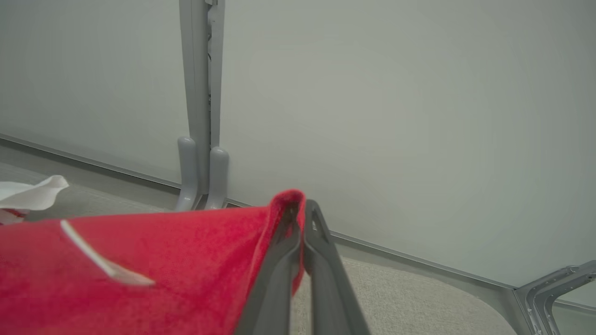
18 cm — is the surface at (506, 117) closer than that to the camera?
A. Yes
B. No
B. No
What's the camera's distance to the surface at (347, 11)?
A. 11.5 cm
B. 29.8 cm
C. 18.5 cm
B. 29.8 cm
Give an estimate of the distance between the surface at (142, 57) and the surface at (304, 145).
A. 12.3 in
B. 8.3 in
A. 12.3 in
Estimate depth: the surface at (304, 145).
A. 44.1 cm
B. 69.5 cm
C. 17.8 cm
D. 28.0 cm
A. 44.1 cm
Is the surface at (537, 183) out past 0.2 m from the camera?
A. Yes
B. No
A. Yes
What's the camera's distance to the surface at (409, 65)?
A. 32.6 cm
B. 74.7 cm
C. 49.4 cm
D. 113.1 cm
A. 32.6 cm
